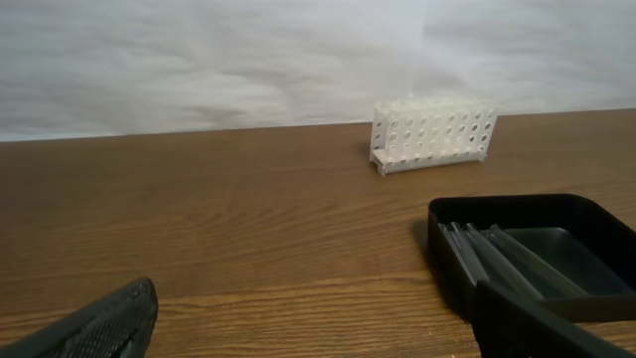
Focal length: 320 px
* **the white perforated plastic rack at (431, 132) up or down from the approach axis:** Down
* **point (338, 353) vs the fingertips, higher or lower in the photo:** Lower
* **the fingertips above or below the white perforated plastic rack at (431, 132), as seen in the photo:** Below
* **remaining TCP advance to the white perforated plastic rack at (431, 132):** 385 mm
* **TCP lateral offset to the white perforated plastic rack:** Right: 149 mm
